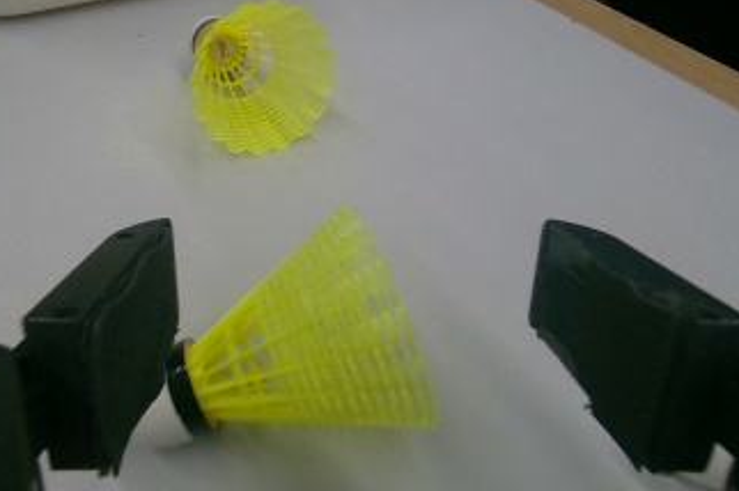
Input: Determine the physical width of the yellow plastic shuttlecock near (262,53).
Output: about 6.2 centimetres
